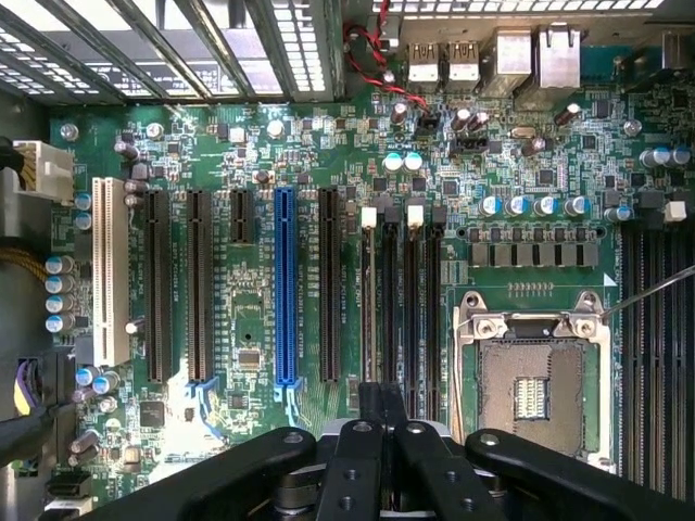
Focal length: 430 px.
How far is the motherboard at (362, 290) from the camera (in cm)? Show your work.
Physical span ≈ 26.8 cm
Opposite edges: (64, 307), (622, 276)
Span in pixels = √((622 - 64)² + (307 - 276)²) = 559 px
Depth = focal length × physical span / span in pixels = 430 × 26.8 / 559 = 20.6 cm
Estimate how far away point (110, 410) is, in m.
0.205
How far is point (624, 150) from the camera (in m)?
0.203
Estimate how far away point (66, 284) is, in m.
0.202
